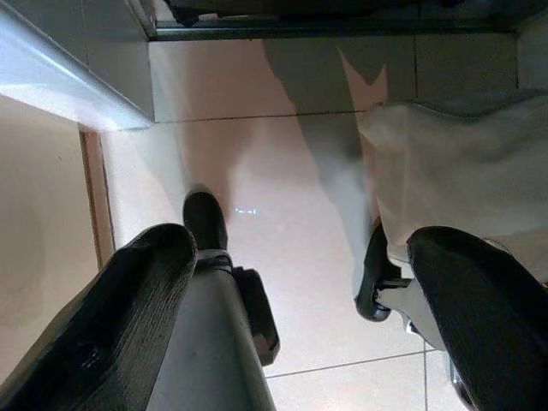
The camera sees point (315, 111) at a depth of 0.606m.
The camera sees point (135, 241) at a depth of 0.085m.
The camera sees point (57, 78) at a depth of 0.302m.
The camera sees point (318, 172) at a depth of 0.625m.
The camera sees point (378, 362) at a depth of 0.702m.
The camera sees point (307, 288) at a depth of 0.662m.
